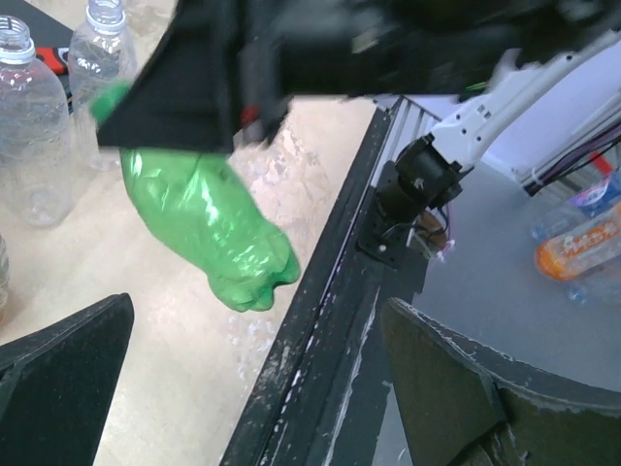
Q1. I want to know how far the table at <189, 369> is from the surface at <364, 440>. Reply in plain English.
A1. The surface at <364, 440> lies at a distance from the table at <189, 369> of about 203 mm.

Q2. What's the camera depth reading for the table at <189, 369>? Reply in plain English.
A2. Looking through the camera, the table at <189, 369> is about 416 mm away.

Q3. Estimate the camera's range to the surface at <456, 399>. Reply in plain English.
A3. In this image, the depth of the surface at <456, 399> is roughly 90 mm.

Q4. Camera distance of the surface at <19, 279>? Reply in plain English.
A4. The surface at <19, 279> sits 386 mm from the camera.

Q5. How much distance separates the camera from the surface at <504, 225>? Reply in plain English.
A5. Seen from the camera, the surface at <504, 225> lies at a depth of 754 mm.

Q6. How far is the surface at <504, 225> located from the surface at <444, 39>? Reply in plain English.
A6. A straight line from the surface at <504, 225> to the surface at <444, 39> would be 637 mm long.

